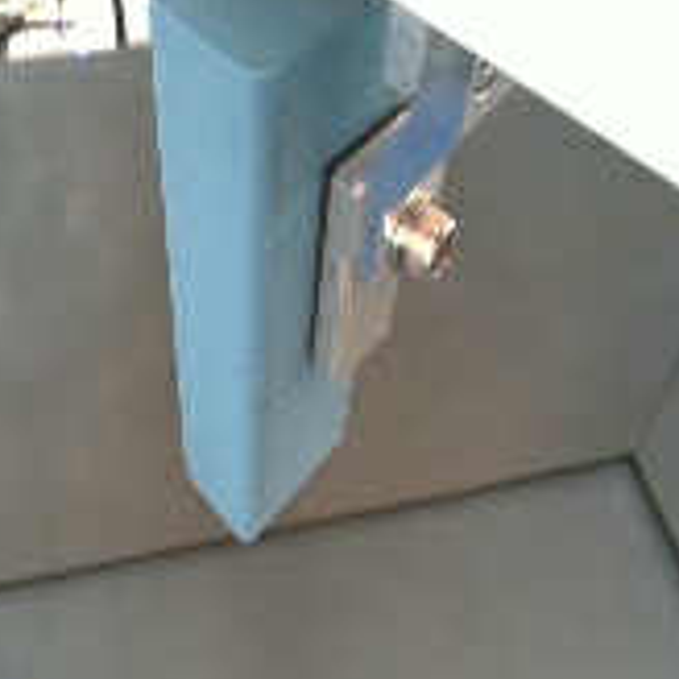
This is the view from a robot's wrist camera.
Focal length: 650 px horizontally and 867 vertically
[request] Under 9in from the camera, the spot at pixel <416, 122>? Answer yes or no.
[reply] yes
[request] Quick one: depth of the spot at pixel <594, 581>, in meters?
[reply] 0.394m
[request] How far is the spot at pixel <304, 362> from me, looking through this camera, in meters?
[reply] 0.147m
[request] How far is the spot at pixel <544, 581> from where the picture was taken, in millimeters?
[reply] 389mm
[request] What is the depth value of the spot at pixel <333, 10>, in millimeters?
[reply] 109mm
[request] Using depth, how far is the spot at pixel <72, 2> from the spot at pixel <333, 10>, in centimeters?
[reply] 54.9cm
